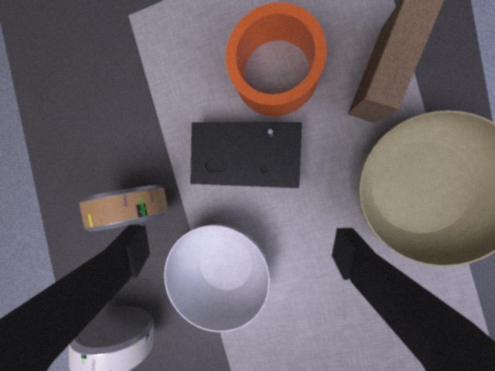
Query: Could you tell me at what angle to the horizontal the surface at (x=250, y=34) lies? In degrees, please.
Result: 90 deg
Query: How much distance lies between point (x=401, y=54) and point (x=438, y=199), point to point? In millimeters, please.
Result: 156 millimetres
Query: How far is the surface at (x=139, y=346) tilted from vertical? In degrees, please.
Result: 18 deg
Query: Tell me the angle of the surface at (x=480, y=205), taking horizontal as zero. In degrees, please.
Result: 36 deg
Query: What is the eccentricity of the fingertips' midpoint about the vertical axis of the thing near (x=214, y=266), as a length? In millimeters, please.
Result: 88 millimetres
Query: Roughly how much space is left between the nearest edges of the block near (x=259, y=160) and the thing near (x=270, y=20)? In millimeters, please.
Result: 12 millimetres
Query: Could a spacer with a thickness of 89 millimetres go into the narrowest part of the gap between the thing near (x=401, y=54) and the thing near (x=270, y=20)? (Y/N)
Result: N
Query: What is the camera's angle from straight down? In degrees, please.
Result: 9 deg
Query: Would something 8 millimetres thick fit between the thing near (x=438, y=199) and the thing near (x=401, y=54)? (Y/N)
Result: Y
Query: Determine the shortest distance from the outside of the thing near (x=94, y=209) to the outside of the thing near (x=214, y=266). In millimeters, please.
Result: 33 millimetres
